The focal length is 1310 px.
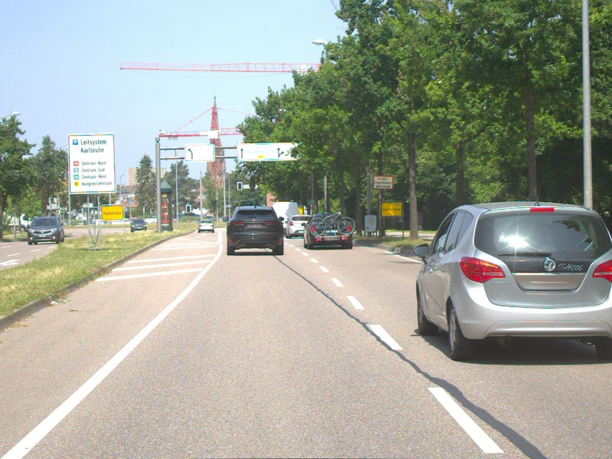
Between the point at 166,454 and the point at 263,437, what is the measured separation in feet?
2.65

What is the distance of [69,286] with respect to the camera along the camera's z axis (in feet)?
72.8

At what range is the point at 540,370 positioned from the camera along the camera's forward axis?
12382 millimetres

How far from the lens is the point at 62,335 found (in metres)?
15.5

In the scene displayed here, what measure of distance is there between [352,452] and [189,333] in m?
7.92

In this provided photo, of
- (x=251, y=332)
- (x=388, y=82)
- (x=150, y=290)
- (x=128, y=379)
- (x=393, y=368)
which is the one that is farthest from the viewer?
(x=388, y=82)

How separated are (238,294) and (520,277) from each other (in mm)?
11670

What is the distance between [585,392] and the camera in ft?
36.0

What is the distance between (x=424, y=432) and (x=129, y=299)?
43.6 ft

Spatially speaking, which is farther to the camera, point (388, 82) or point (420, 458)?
point (388, 82)

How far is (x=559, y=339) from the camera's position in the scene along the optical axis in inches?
469

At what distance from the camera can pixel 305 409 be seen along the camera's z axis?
9.92 metres

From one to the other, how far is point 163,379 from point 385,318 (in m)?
6.85

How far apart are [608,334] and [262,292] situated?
12.4 meters

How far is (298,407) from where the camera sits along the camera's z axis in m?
9.95

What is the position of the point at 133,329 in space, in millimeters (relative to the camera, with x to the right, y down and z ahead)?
(-2165, 1247, 16412)

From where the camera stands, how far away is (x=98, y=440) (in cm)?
860

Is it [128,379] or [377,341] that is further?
[377,341]

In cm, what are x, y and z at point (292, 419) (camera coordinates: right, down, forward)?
(-10, 138, 956)

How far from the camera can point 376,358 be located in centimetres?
1336

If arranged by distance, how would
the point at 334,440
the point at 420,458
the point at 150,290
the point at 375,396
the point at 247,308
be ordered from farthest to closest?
the point at 150,290, the point at 247,308, the point at 375,396, the point at 334,440, the point at 420,458

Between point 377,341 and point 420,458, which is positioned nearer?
point 420,458

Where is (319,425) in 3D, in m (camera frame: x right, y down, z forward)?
(0.09, 1.36, 9.18)
